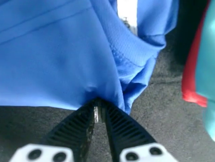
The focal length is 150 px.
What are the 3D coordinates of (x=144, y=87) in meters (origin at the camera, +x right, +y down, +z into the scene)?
(0.031, 0.007, 0.123)

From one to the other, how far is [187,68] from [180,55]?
1.2 cm

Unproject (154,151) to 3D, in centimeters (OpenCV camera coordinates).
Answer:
(2.4, 3.6, 7.7)

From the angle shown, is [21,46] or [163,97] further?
[163,97]

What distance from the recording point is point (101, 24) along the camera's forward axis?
97 millimetres

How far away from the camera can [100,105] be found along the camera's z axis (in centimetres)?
12.0

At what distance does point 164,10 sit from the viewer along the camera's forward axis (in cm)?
8.5

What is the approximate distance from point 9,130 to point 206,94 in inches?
8.46

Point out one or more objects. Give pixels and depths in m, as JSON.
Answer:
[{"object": "blue shirt", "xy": [61, 61], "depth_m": 0.116}]

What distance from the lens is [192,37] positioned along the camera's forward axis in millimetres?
107

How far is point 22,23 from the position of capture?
0.343 ft

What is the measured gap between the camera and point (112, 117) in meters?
0.10

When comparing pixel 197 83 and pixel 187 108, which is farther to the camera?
pixel 187 108

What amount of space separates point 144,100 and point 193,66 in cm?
5.7

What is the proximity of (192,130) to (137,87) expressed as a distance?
9.2 cm

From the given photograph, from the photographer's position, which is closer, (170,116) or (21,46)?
(21,46)

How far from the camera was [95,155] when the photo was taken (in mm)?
204

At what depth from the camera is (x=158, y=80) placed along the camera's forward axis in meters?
0.13
